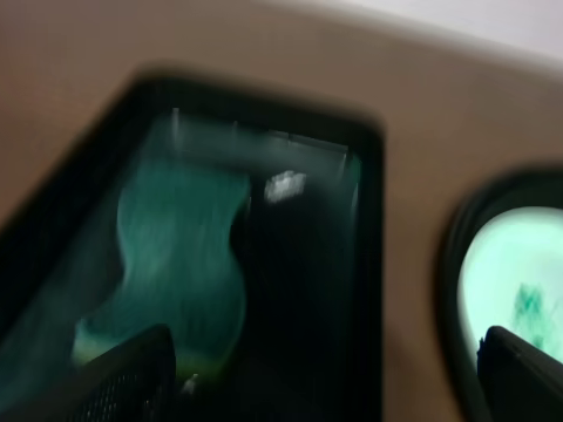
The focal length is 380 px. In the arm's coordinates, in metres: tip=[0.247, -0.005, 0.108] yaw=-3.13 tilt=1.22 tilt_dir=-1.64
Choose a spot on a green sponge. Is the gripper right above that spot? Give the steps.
Green sponge: at (180, 291)
Where the gripper would land: below the picture
Offset right in the picture ≈ -0.056 m
Offset up in the picture ≈ 0.063 m
Picture right, in the arm's axes = (cos(yaw), sin(yaw)) = (cos(-3.13), sin(-3.13)) = (-1.000, -0.012)
Picture up, in the arm's axes = (-sin(yaw), cos(yaw)) = (0.012, -1.000)
Move = offset right × picture right + offset up × picture up = -0.056 × (-1.000, -0.012) + 0.063 × (0.012, -1.000) = (0.057, -0.062) m
New position = tip + move = (0.247, -0.005) + (0.057, -0.062) = (0.304, -0.067) m
Distance to move = √(0.057² + (-0.062)²) = 0.084 m
Lined up (within 0.02 m)? 0.084 ≥ 0.02, so no
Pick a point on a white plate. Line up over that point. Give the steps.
White plate: at (550, 261)
Where the gripper would land: below the picture
Offset right in the picture ≈ 0.204 m
Offset up in the picture ≈ 0.136 m
Picture right, in the arm's axes = (cos(yaw), sin(yaw)) = (cos(-3.13), sin(-3.13)) = (-1.000, -0.012)
Picture up, in the arm's axes = (-sin(yaw), cos(yaw)) = (0.012, -1.000)
Move = offset right × picture right + offset up × picture up = 0.204 × (-1.000, -0.012) + 0.136 × (0.012, -1.000) = (-0.202, -0.138) m
New position = tip + move = (0.247, -0.005) + (-0.202, -0.138) = (0.045, -0.143) m
Distance to move = √((-0.202)² + (-0.138)²) = 0.245 m
Already lined up (within 0.02 m)? 0.245 ≥ 0.02, so no
